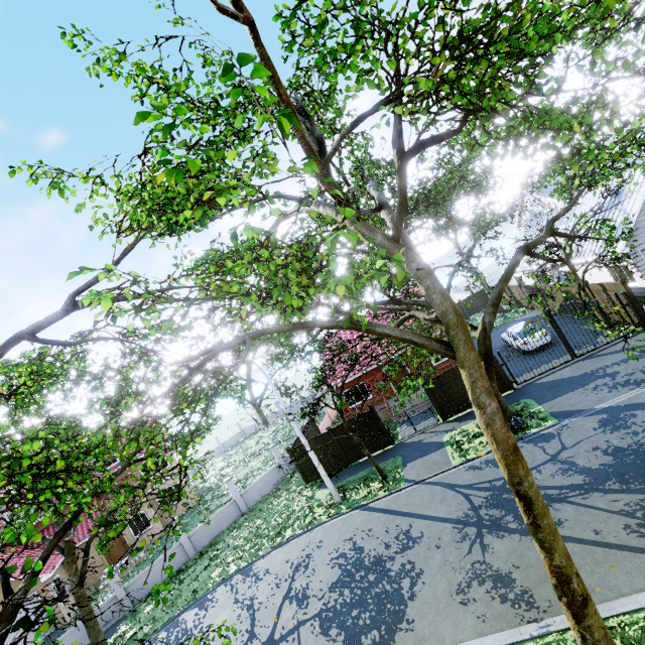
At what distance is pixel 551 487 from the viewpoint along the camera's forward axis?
1017 cm

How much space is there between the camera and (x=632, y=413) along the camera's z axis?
1119 centimetres

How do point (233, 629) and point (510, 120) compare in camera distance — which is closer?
point (510, 120)

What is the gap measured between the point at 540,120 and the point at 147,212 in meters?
6.66

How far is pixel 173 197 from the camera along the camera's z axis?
6.93 m

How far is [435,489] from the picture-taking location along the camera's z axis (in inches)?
519

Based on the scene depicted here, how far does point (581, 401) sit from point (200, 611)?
18656mm

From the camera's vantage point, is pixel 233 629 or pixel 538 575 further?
pixel 538 575

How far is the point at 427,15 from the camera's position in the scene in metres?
4.49

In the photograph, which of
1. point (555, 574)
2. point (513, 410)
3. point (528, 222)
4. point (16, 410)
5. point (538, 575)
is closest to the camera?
point (555, 574)

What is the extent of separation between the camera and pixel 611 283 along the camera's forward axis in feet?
53.2

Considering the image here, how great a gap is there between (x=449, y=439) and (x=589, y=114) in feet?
44.4

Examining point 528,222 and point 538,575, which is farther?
point 528,222

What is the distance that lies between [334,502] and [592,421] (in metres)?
11.8

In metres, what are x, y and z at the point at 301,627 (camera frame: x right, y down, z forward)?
(-0.67, 9.86, 10.43)

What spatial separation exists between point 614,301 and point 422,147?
15999 millimetres

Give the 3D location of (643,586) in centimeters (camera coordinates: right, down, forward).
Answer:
(667, 548, 670)

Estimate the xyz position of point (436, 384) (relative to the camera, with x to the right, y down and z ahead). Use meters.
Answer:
(6.28, 3.41, 17.72)

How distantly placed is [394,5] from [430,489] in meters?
14.8

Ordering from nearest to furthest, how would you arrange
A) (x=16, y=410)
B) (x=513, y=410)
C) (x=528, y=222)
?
(x=16, y=410) < (x=513, y=410) < (x=528, y=222)

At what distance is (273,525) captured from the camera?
1762 cm

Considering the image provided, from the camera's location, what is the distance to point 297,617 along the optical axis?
1091 cm

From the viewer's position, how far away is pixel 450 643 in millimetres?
7668
